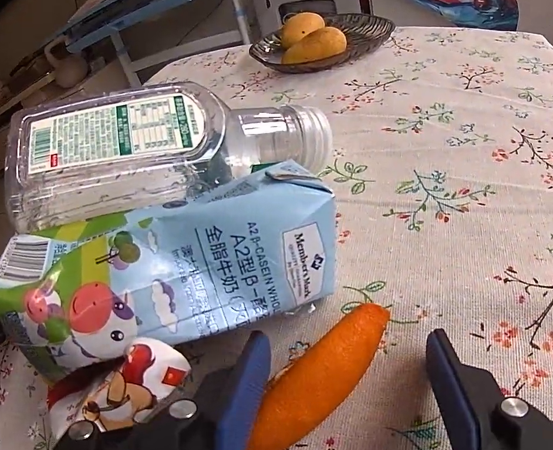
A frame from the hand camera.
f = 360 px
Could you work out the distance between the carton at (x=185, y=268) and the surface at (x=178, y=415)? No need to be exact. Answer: 0.05 m
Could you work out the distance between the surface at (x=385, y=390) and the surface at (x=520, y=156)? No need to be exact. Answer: 0.15 m
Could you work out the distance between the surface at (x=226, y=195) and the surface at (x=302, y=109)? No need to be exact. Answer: 0.09 m
